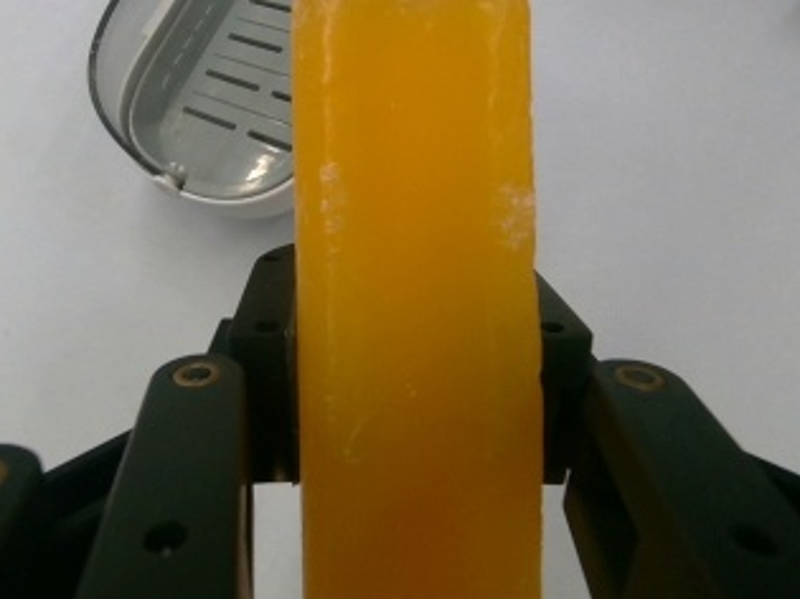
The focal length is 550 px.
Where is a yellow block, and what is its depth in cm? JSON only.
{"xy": [420, 341], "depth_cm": 7.5}
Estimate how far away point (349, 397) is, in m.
0.074
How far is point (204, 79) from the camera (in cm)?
18.6
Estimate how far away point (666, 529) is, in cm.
5.4
